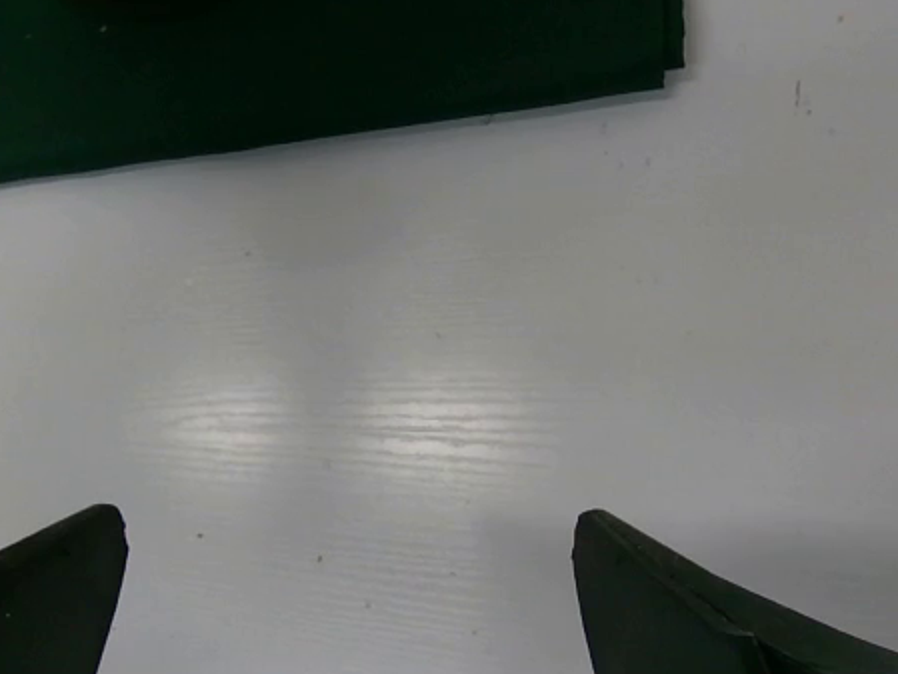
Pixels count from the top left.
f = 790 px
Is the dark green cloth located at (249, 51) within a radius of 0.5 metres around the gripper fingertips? yes
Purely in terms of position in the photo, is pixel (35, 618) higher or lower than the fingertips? lower
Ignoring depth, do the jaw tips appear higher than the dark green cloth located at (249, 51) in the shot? no
